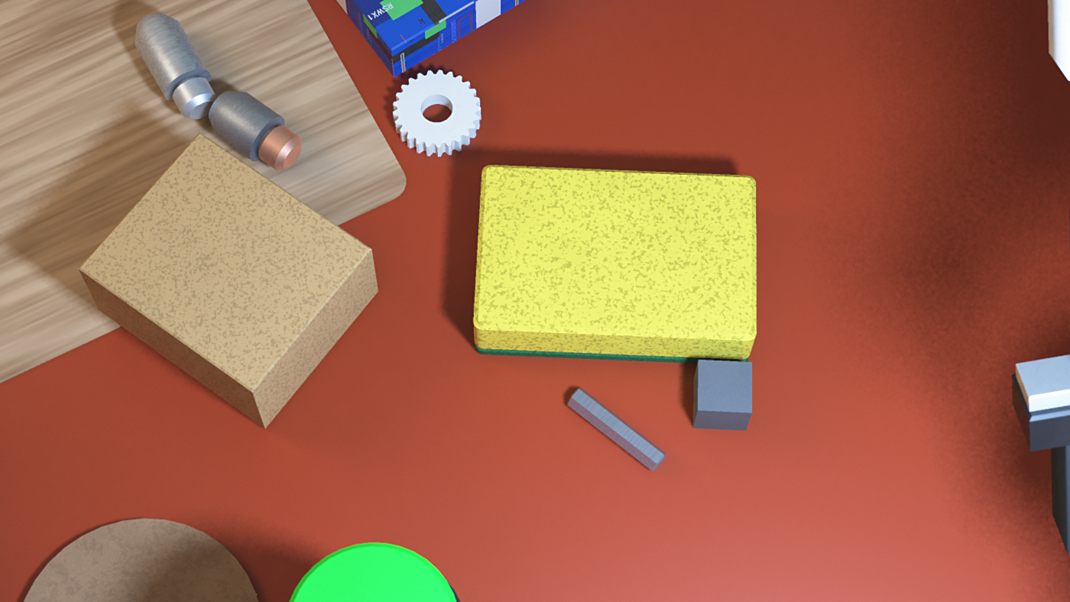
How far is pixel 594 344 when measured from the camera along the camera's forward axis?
0.806m

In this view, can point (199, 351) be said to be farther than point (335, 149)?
No

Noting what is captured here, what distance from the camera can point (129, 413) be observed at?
0.811 m

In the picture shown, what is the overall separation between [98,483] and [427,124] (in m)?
0.207

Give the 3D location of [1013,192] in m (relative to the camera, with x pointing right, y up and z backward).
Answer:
(0.207, 0.047, -0.855)

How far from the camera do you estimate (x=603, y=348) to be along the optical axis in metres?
0.810

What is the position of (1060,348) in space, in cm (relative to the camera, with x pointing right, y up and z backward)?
(22.0, -2.0, -82.7)

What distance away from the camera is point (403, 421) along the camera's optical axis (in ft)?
2.661

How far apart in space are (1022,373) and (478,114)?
1.084 feet

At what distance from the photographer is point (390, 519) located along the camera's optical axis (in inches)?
31.29

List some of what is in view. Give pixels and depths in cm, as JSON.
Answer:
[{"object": "plug", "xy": [254, 130], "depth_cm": 83.6}]

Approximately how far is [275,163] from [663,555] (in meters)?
0.233

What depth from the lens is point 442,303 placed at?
0.831 metres

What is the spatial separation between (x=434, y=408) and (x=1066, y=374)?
0.298m

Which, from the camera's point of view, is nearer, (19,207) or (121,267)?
(121,267)

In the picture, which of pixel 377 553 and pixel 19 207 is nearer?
pixel 377 553

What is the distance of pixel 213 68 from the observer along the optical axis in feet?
2.864

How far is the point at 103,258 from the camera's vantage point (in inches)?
31.01
